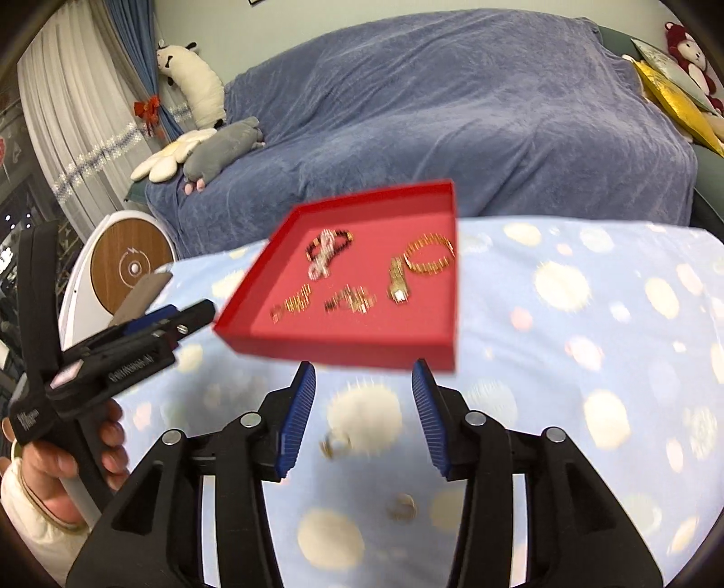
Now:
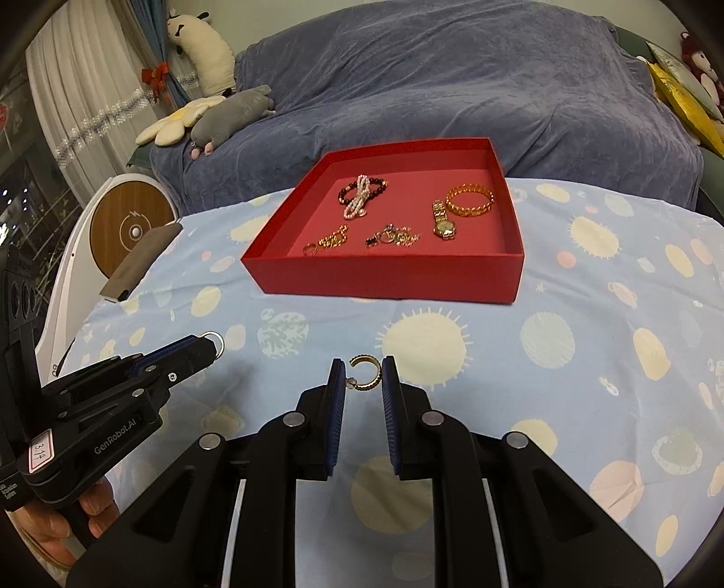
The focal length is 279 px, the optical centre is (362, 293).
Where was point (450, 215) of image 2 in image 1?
[407, 274]
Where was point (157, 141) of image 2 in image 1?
[151, 178]
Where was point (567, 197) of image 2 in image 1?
[537, 238]
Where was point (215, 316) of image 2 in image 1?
[197, 373]
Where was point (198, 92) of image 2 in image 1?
[191, 124]
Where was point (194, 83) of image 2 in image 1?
[187, 114]
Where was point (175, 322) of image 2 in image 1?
[165, 377]
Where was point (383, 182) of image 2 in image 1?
[348, 235]
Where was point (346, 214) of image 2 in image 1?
[311, 273]
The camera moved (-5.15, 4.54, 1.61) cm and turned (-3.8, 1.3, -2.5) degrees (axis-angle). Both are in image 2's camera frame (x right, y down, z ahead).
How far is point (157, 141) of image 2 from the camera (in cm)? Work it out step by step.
Same point in image 1: (151, 178)
Lens distortion: too large to triangulate
Depth by eye ~ 86.7 cm
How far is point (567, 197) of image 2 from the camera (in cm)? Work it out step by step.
Same point in image 1: (537, 238)
Lens distortion: too large to triangulate
Depth by eye ~ 26.5 cm
